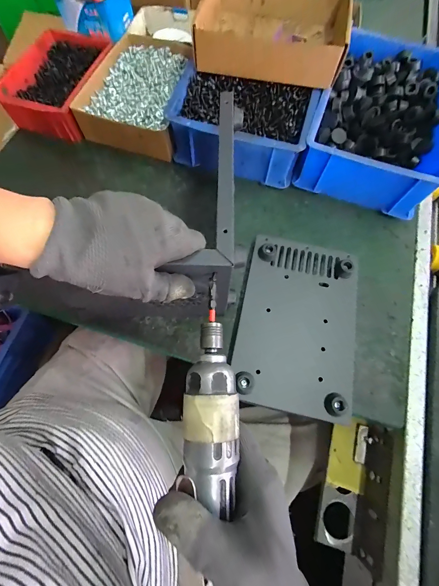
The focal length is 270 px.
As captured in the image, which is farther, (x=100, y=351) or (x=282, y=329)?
(x=100, y=351)

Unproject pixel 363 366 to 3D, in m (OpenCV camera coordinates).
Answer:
(0.188, 0.095, 0.347)

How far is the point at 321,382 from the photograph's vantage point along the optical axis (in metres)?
0.32

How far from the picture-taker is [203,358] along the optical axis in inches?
8.09

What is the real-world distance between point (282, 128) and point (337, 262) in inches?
8.67

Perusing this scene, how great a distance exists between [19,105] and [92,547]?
573mm

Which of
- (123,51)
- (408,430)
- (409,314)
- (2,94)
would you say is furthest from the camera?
(123,51)

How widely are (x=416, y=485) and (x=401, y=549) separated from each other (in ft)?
0.21

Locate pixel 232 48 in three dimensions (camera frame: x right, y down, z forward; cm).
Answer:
(2.0, -36.1, 39.4)

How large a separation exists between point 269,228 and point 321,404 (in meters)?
0.26

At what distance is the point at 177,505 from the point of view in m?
0.15

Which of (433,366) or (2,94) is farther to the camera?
(2,94)

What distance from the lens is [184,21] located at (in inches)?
21.61

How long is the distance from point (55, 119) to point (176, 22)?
0.35m

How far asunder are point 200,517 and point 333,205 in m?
0.44

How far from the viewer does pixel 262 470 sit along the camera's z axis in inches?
7.49

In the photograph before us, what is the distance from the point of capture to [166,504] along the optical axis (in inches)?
6.15

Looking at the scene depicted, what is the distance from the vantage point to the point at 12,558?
171mm

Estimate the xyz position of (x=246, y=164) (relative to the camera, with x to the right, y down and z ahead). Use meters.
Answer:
(0.041, -0.200, 0.414)

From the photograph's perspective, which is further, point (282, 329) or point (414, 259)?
point (414, 259)

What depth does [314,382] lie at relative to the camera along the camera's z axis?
0.32 metres

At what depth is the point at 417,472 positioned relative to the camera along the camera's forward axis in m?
0.31

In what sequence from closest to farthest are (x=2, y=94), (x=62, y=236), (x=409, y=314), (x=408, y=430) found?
(x=62, y=236), (x=408, y=430), (x=409, y=314), (x=2, y=94)
